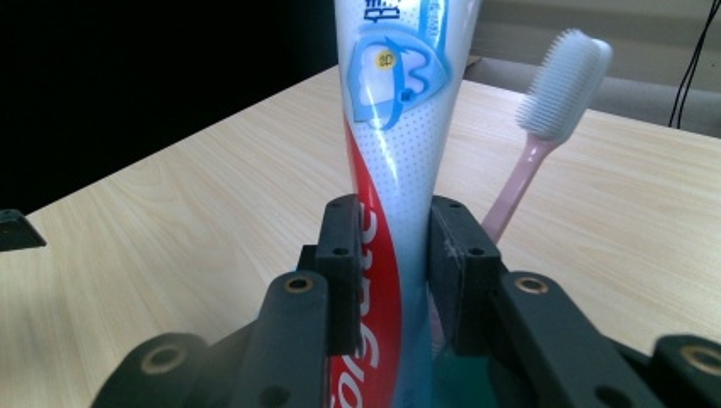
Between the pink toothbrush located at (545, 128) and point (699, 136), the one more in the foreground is the pink toothbrush located at (545, 128).
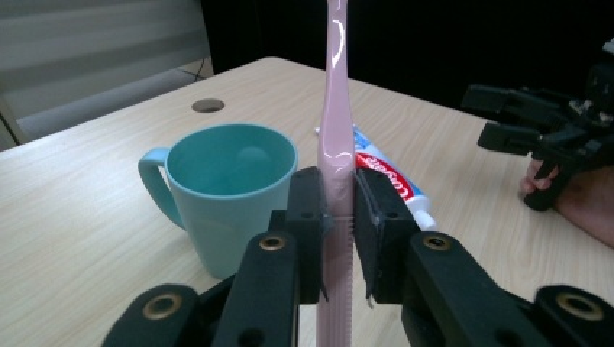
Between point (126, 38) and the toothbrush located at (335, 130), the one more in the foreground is the toothbrush located at (335, 130).
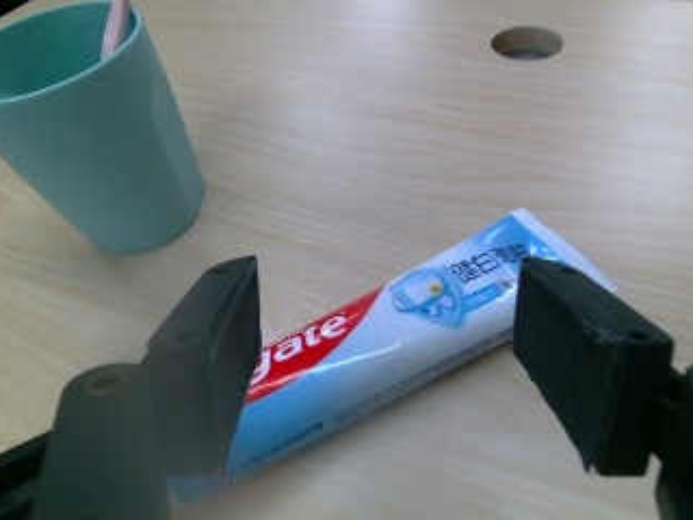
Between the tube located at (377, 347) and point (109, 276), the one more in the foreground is the tube located at (377, 347).
